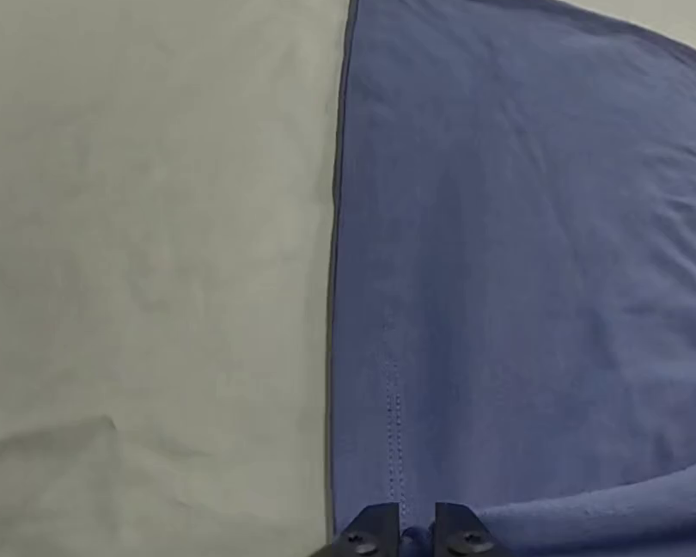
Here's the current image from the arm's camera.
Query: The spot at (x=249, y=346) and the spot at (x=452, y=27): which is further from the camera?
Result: The spot at (x=452, y=27)
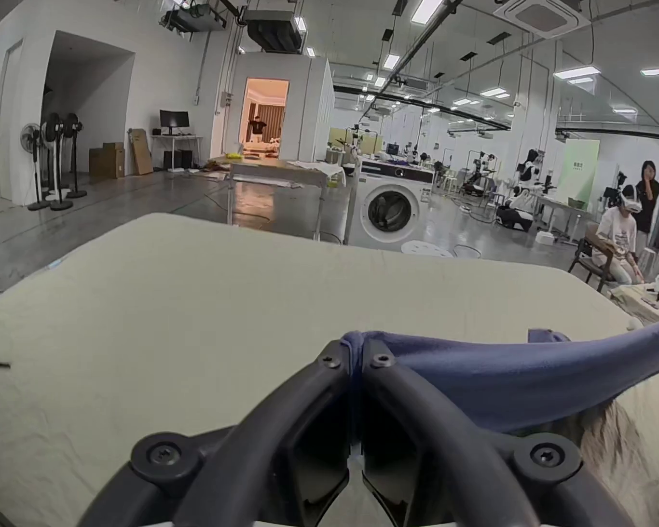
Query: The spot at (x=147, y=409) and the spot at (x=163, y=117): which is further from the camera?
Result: The spot at (x=163, y=117)
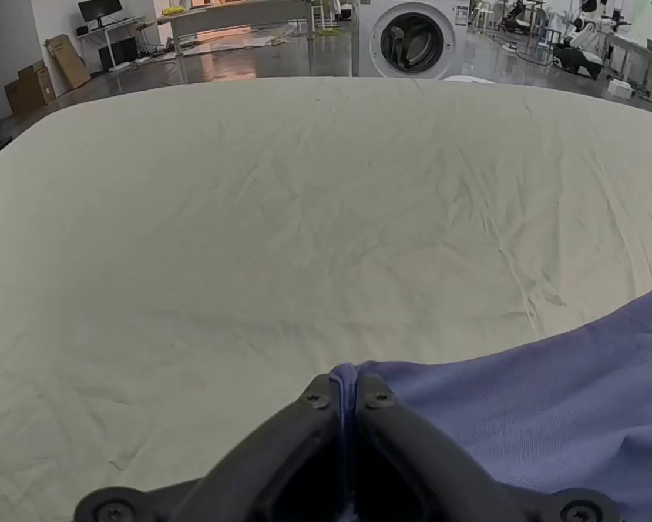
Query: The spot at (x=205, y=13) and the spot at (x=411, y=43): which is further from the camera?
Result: The spot at (x=411, y=43)
